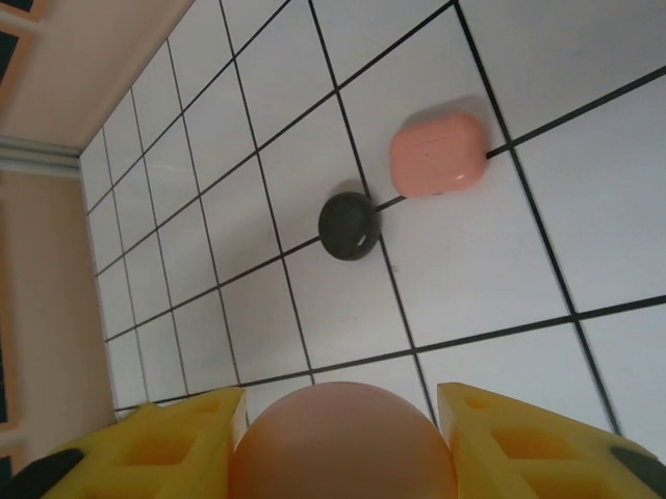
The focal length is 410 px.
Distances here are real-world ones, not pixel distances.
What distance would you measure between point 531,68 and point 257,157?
23.3cm

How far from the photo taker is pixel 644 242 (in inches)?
7.60

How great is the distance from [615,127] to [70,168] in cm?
77.5

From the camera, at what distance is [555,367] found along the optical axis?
0.22m

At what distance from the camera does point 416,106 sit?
269 millimetres

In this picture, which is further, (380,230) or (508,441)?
(380,230)

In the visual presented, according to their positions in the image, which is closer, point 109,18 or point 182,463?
point 182,463

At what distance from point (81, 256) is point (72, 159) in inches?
6.67

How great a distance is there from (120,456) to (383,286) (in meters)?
0.23

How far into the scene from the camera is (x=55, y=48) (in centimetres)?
49.5

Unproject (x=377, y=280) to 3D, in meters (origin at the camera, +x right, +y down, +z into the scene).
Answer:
(0.032, 0.019, 0.292)

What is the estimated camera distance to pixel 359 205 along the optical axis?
28.0 cm

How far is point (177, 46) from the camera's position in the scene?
0.46 m

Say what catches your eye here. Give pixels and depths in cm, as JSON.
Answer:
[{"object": "rounded peach case", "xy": [343, 447], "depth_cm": 7.7}, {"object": "pink case", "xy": [439, 154], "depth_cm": 23.7}]

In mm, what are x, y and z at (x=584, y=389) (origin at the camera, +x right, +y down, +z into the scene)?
(130, 70, 210)

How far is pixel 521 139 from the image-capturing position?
0.23 meters

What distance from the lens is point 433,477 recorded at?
7.7 cm

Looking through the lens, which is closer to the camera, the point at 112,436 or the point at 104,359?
the point at 112,436
